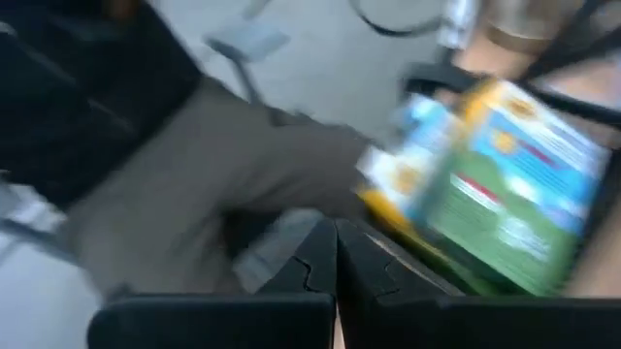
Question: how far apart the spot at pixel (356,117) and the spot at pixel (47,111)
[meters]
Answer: 1.125 m

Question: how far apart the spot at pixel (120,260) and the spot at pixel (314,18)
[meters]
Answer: 1.924 m

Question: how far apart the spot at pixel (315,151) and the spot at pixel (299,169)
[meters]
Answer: 0.044 m

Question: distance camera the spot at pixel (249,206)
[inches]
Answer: 24.3 in

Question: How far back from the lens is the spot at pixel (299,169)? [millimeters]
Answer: 577 mm

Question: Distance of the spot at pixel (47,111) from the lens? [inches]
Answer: 21.2 in

